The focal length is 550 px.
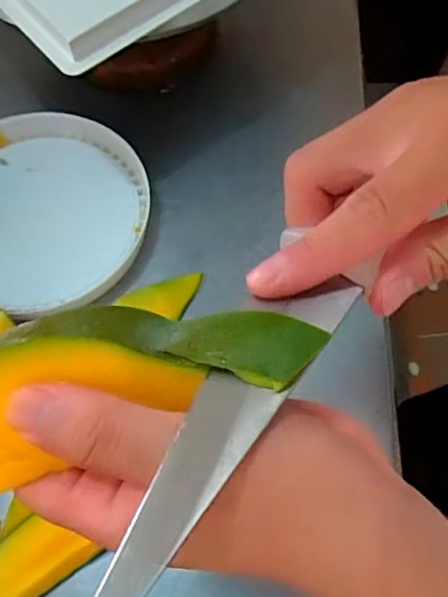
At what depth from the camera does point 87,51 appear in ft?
1.33

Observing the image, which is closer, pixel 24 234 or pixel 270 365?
pixel 270 365

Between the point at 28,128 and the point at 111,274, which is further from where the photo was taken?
the point at 28,128

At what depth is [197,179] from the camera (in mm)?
534

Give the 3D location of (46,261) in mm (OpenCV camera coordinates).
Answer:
(-158, -32, 486)

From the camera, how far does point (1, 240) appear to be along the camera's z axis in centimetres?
49.3

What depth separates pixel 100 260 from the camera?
1.594 feet

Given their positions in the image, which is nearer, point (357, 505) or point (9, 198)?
point (357, 505)

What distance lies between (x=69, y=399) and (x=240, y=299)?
1.080 feet

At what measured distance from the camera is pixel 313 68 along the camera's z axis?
0.65 m

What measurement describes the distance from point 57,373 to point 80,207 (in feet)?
1.24

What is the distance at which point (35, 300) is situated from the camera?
0.47 meters

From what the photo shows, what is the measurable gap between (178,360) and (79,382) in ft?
0.10

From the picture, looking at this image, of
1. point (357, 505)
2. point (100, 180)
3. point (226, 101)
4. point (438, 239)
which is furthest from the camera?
point (226, 101)

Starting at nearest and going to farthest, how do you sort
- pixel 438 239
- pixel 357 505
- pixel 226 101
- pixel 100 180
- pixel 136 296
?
pixel 357 505
pixel 438 239
pixel 136 296
pixel 100 180
pixel 226 101

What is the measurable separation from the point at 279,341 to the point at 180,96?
48.3 centimetres

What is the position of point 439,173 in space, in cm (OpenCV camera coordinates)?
(6.5, -3.8, 16.8)

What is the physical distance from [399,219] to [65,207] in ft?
1.31

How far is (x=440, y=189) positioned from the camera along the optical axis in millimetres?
169

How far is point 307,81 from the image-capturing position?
663 millimetres

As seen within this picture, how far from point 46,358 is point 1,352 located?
0.043 feet

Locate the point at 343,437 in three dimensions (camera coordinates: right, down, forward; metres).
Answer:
(0.036, 0.042, 0.162)

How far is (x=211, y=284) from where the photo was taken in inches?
18.87
